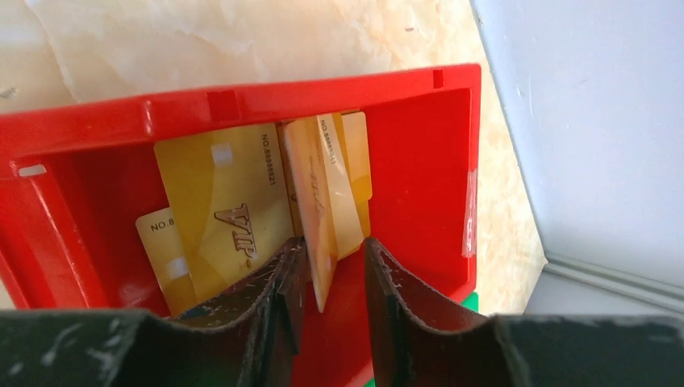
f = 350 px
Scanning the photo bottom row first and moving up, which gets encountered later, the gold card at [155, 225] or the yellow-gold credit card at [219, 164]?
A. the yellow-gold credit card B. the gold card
A
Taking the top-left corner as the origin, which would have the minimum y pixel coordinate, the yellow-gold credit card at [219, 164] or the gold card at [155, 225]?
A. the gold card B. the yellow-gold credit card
B
